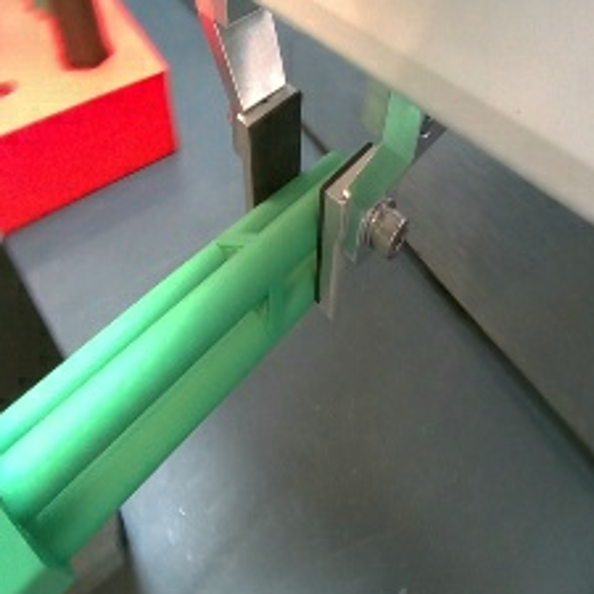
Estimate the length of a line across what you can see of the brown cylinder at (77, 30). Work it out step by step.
Actual size ≈ 2.3 cm
Edge pixels: (61, 35), (96, 25)
Size in pixels = sqrt((96 - 61)^2 + (35 - 25)^2) = 36 px
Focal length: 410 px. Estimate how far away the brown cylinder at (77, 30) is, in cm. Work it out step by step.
Distance from the camera = focal length * actual size / size in pixels = 410 * 2.3 / 36 = 26.2 cm
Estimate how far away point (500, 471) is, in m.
0.208
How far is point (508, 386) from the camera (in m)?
0.231
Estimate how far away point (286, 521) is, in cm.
19.4
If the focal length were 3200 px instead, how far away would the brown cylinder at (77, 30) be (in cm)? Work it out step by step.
Distance from the camera = focal length * actual size / size in pixels = 3200 * 2.3 / 36 = 204.4 cm
